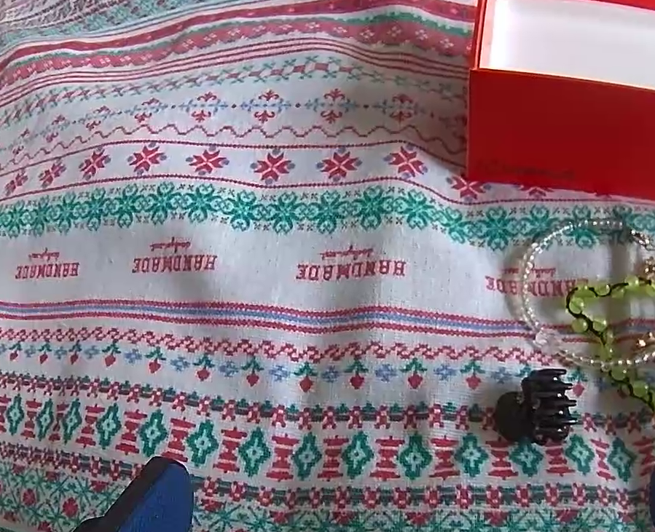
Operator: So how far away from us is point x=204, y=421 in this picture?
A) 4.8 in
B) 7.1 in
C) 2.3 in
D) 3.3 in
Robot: B
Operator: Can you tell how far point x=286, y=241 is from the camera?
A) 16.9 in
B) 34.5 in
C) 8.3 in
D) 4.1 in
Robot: C
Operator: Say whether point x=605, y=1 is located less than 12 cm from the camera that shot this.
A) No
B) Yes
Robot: A
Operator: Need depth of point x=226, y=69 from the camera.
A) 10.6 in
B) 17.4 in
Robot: A
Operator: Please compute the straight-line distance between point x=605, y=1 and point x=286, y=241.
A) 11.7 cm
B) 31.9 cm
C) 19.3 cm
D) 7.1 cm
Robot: C
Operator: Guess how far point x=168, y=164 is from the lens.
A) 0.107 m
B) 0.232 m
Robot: B
